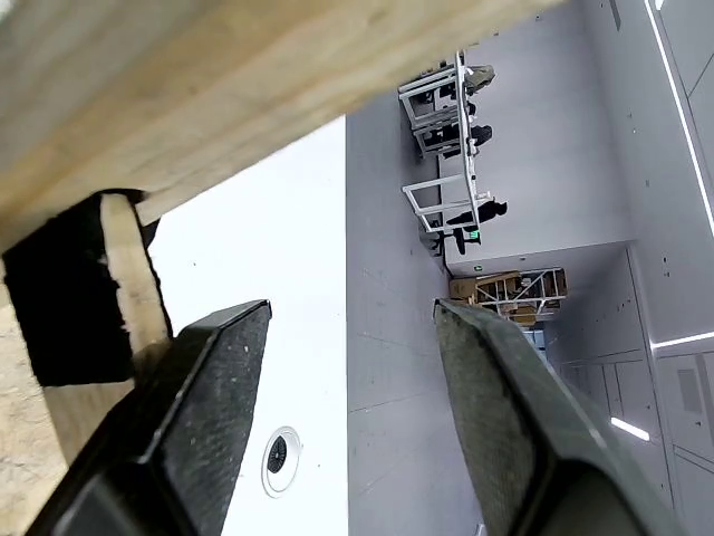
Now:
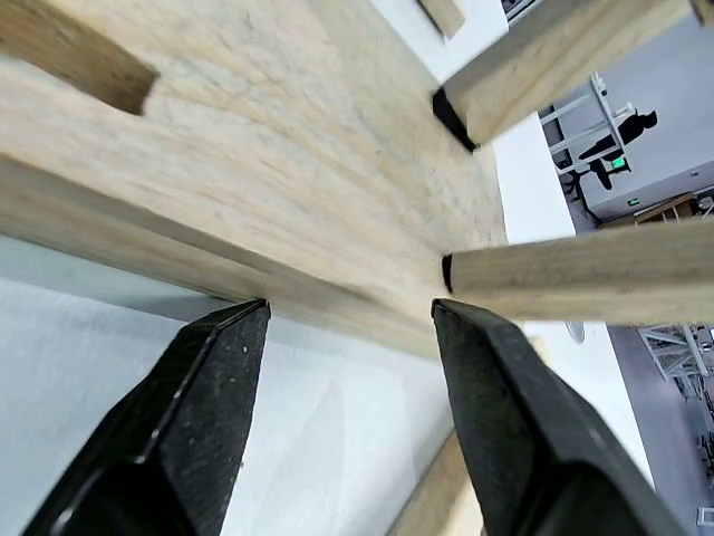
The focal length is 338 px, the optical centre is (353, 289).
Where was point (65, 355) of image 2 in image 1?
out of view
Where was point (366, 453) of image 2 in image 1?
out of view
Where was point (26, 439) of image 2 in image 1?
out of view
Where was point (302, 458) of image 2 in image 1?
out of view
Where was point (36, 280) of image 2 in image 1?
out of view
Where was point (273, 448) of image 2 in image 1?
out of view
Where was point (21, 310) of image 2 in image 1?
out of view
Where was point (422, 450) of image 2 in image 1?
out of view
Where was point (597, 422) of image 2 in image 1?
on the gripper
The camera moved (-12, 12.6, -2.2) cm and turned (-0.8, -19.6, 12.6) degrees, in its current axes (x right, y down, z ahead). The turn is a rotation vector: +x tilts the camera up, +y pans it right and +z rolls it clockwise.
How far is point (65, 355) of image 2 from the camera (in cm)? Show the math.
Match in image 1: out of view, so can't triangulate
Depth by eye ≈ 7.2 cm
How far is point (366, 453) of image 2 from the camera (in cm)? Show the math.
Match in image 1: out of view, so can't triangulate
Depth by eye ≈ 11.8 cm
